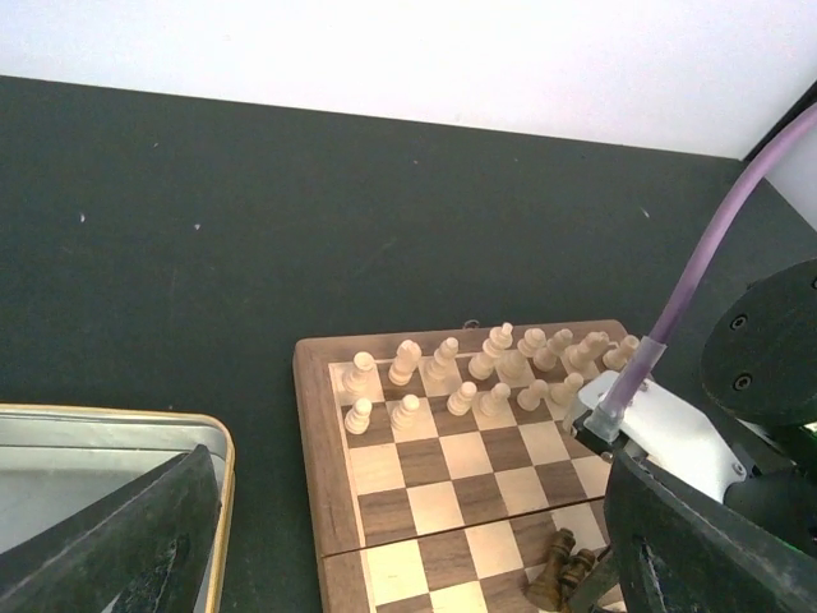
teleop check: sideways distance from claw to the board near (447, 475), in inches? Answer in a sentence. The left/right displacement of the board near (447, 475) relative to the tool tip is 0.8 inches to the right.
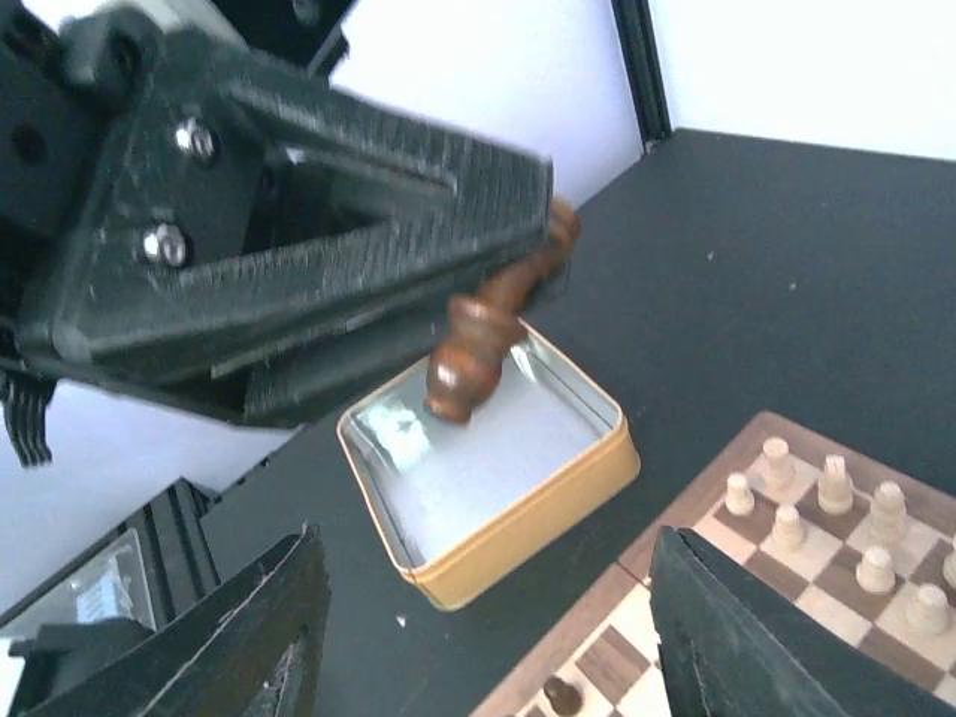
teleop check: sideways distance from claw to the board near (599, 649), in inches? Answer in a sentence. The left/right displacement of the board near (599, 649) relative to the tool tip is 2.6 inches to the right.
